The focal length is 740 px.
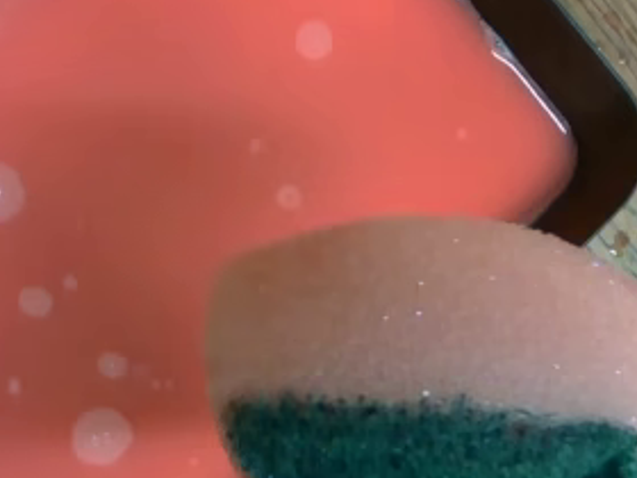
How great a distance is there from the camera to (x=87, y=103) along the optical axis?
0.232 meters

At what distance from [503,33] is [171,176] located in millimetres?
115

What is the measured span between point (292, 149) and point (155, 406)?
0.091 metres

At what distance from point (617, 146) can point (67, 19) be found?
0.561ft

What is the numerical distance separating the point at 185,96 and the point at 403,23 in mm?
73

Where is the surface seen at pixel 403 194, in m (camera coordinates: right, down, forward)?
(0.029, -0.014, 0.242)

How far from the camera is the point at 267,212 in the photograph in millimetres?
239

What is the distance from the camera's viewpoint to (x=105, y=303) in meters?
0.235

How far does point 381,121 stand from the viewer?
241mm

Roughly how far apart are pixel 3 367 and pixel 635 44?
236 millimetres

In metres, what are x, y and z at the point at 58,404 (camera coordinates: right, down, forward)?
(-0.079, 0.051, 0.234)

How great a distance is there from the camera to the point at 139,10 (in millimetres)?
233

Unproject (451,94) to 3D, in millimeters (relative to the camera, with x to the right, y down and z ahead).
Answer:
(44, -47, 242)

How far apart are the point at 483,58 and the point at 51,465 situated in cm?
18.8

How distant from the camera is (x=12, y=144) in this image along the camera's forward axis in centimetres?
23.0

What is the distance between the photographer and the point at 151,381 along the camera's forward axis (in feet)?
0.777

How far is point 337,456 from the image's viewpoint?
68mm

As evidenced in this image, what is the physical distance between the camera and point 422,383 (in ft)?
0.223
